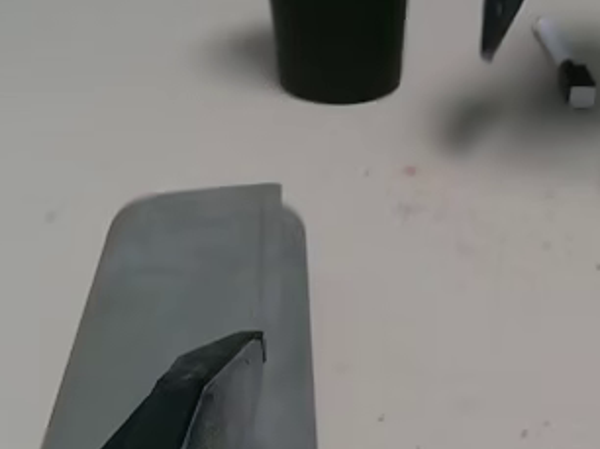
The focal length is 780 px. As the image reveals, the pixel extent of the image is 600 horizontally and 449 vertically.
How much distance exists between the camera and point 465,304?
231 mm

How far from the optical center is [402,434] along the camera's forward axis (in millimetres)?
189

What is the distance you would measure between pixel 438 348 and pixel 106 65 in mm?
266

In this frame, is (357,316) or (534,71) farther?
(534,71)

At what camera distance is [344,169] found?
0.307 metres

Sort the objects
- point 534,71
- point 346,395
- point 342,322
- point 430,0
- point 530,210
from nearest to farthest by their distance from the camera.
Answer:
point 346,395 → point 342,322 → point 530,210 → point 534,71 → point 430,0

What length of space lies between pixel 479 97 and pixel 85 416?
0.840ft

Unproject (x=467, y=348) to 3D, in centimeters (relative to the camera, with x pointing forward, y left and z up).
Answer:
(21.5, -4.8, -3.6)

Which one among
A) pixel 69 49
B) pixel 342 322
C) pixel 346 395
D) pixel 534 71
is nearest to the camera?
pixel 346 395

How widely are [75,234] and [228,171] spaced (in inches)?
2.50

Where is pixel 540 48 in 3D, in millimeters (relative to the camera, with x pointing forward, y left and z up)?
(414, -132, 97)

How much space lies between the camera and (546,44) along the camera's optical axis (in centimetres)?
40.6

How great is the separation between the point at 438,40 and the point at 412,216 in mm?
186

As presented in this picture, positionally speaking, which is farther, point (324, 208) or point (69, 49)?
point (69, 49)

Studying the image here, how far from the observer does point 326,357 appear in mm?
215

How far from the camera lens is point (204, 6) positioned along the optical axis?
490 millimetres

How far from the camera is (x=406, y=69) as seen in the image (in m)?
0.393

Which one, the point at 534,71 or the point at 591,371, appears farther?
the point at 534,71

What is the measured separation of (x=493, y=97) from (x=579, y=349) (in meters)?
0.180

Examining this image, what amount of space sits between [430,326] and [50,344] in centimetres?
10.9

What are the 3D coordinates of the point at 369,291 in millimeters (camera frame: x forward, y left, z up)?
(240, -22, -21)

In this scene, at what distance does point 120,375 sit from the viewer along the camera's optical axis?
6.92 inches

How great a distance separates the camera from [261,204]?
9.02 inches
